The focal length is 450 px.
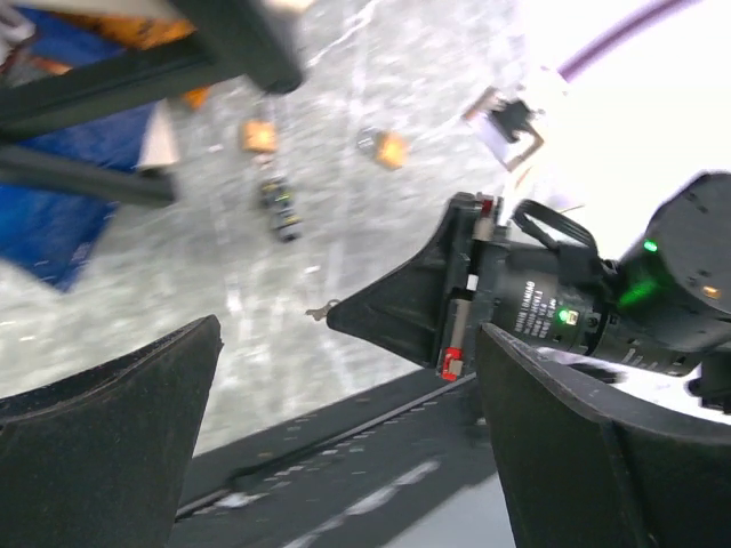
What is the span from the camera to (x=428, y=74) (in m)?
0.60

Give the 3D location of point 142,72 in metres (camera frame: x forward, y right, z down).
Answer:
(0.189, -0.095, -0.087)

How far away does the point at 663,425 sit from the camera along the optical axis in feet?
0.22

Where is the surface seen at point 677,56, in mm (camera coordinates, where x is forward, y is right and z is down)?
(641, 455, -320)

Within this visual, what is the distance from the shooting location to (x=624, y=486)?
6.3 centimetres

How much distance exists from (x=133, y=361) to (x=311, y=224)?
0.36m

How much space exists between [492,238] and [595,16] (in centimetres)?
71.1

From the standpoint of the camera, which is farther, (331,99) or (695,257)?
(331,99)

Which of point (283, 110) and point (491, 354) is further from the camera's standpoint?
point (283, 110)

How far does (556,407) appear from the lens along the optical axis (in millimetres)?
85

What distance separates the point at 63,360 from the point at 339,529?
0.28 m

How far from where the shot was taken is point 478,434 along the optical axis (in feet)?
1.83

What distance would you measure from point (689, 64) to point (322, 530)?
2.524 ft

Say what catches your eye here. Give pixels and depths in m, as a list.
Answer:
- key (278, 208): 0.431 m

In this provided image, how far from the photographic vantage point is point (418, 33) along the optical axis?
1.951 ft

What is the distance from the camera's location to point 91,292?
1.072ft

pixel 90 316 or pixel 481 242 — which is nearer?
pixel 481 242

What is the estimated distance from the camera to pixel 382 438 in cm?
47.1
